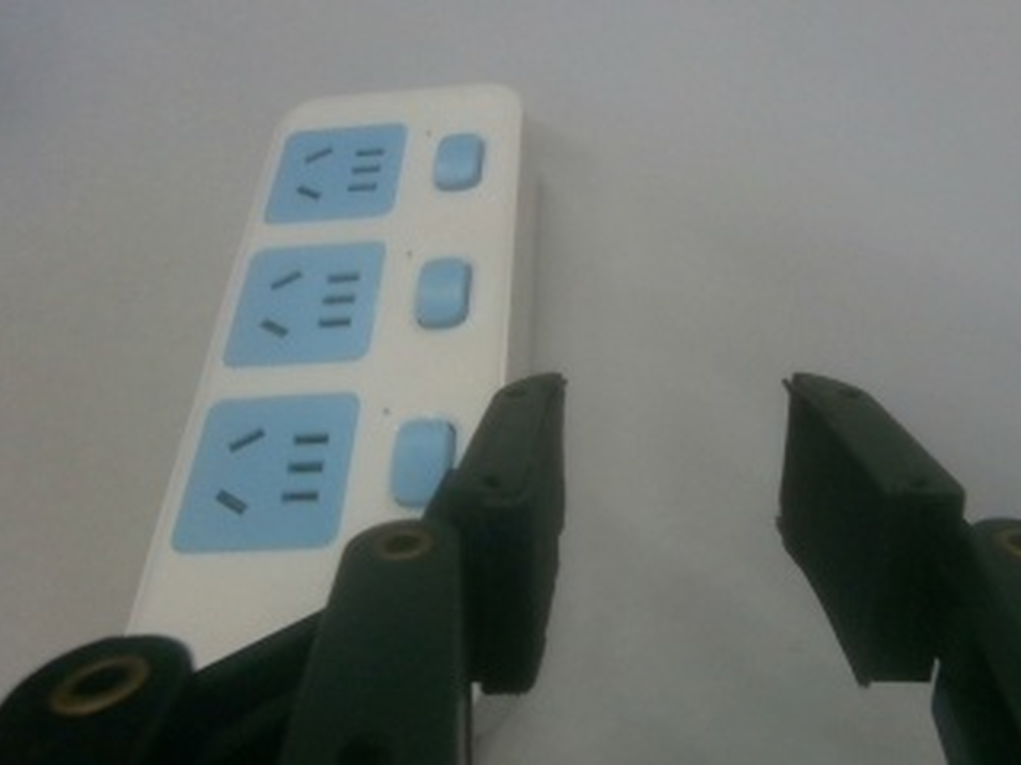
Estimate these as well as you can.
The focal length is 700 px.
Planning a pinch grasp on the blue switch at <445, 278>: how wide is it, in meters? About 0.012 m.
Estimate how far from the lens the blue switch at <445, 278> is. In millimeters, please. Estimated at 154 mm.
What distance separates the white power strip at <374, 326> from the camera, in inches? 6.0 in, roughly.
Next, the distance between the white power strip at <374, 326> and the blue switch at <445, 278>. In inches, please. My estimate is 0.7 in.
